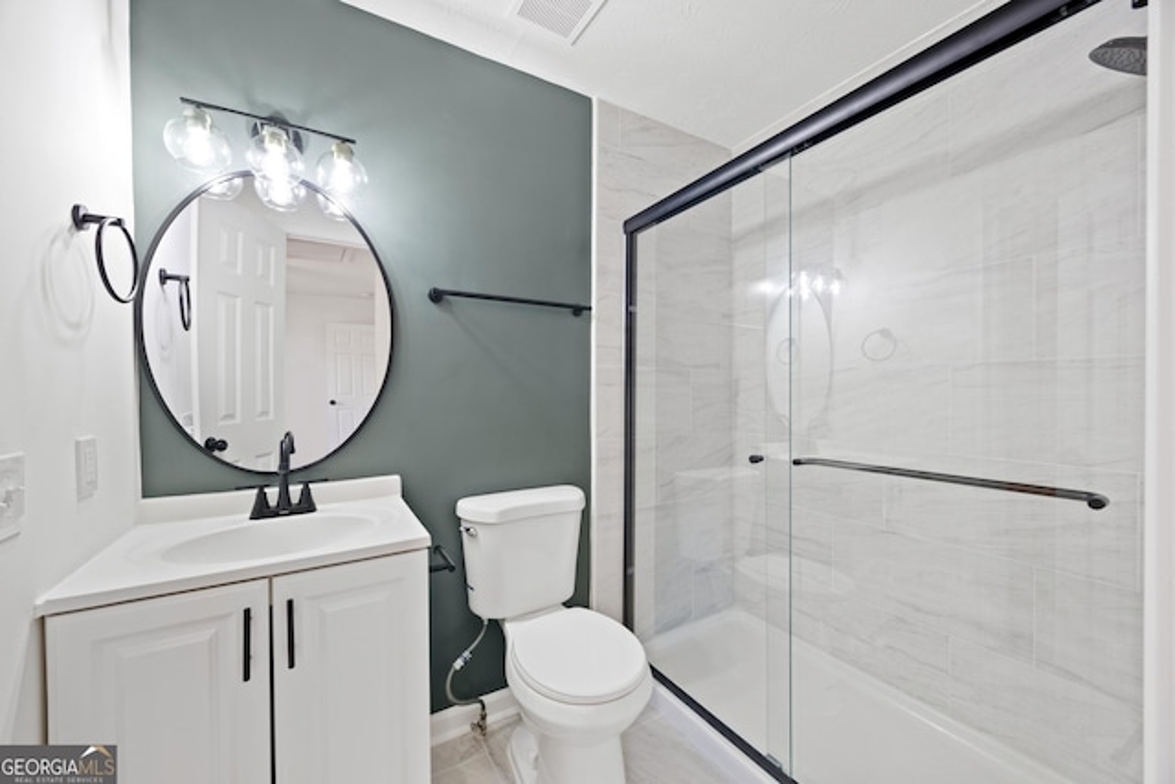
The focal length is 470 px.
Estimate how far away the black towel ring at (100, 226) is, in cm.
91.9
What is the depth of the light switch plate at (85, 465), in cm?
95.2
